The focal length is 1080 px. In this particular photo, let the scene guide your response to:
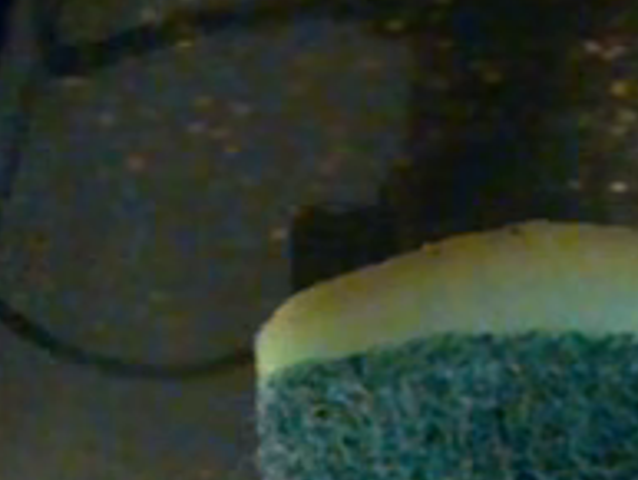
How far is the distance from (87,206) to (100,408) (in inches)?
0.96

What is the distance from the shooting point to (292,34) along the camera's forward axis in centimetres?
12.5

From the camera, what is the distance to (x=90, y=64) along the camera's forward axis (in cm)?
12.9

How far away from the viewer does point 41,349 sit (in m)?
0.137

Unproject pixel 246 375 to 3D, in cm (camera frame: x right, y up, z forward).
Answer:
(-0.8, -1.6, 13.3)

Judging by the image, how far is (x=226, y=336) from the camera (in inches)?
5.24

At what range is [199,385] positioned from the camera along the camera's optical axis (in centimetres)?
13.5

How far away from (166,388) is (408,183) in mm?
38

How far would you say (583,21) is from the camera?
0.119 meters

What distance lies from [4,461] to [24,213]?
0.031 metres

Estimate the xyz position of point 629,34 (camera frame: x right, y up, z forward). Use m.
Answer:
(0.035, 0.023, 0.118)

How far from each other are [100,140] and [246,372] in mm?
31

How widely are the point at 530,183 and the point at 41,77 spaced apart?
0.055m

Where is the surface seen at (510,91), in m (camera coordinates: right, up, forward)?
(0.022, 0.017, 0.122)

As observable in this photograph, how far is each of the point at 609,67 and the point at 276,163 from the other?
1.55 inches

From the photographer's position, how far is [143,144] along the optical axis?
0.427 ft

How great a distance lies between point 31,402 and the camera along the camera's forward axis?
0.138 metres

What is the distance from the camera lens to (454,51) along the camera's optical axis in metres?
0.122
